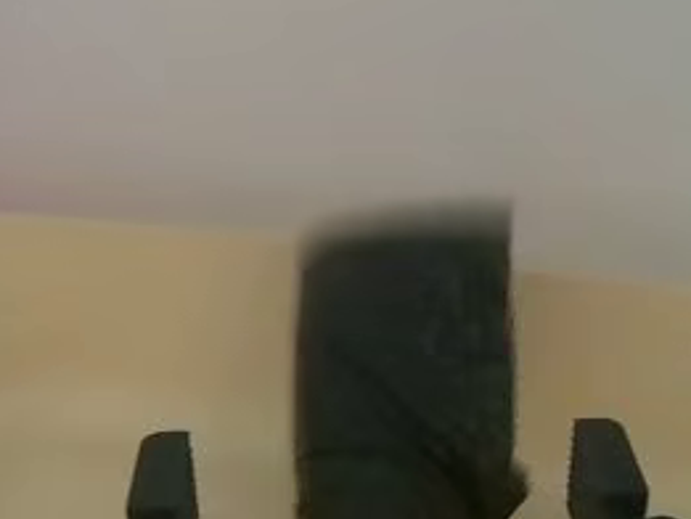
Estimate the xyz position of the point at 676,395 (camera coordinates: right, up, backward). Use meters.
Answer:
(0.092, -0.038, -0.293)

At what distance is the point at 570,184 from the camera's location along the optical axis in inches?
12.37

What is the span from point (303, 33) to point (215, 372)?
10.7 centimetres

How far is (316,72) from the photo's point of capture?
30.5cm

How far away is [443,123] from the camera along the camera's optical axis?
12.09 inches

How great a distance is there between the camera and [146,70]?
31.8 centimetres

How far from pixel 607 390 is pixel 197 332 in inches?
4.75

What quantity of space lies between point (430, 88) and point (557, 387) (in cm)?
9.2

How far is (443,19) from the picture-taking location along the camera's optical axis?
28.5 centimetres

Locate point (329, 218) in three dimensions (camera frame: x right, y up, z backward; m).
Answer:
(-0.005, 0.013, -0.340)

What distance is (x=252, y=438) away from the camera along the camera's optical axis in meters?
0.332

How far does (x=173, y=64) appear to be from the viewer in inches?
12.38

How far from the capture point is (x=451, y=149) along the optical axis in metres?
0.314

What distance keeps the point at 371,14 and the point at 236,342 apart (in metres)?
0.105
